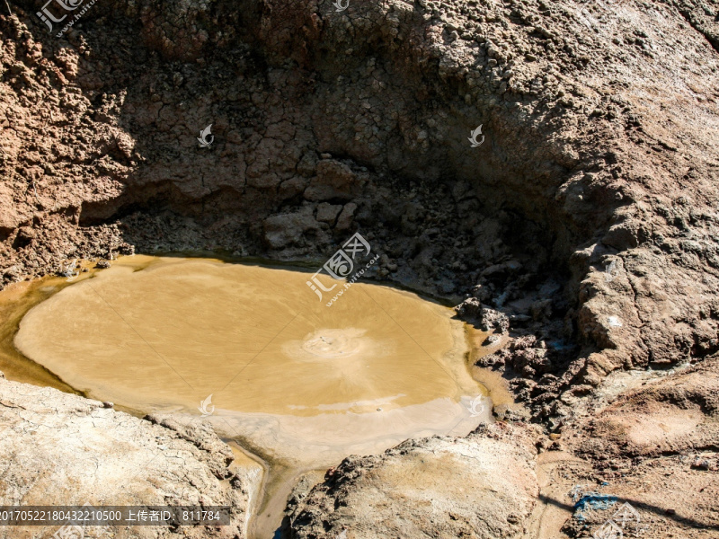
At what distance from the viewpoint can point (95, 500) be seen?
443 centimetres

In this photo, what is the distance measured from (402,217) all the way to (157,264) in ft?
10.6

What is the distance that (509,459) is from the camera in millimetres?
5062

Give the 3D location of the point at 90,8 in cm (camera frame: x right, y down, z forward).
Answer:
(-366, -355, 903)

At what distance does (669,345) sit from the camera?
627 centimetres

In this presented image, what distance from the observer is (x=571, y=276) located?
744 centimetres

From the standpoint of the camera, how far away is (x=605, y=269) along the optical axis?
6.77 meters

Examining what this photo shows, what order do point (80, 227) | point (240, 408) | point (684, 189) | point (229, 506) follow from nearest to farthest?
1. point (229, 506)
2. point (240, 408)
3. point (684, 189)
4. point (80, 227)

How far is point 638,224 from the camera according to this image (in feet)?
22.7

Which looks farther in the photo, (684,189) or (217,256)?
(217,256)

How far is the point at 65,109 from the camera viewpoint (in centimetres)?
872

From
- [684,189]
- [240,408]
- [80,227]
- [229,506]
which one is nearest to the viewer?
[229,506]

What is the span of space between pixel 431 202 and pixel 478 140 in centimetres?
99

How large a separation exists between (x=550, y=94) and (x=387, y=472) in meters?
5.27

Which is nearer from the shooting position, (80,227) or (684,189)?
(684,189)

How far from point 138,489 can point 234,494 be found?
2.55 ft

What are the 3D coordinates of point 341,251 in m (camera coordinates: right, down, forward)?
(-0.24, -0.23, 8.84)

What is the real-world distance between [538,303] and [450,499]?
334cm

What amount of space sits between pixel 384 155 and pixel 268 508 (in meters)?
5.30

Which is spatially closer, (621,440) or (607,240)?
(621,440)

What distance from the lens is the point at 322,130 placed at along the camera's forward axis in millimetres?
9224

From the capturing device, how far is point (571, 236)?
759 centimetres

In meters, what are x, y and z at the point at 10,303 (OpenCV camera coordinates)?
(-4.03, 0.39, 7.64)
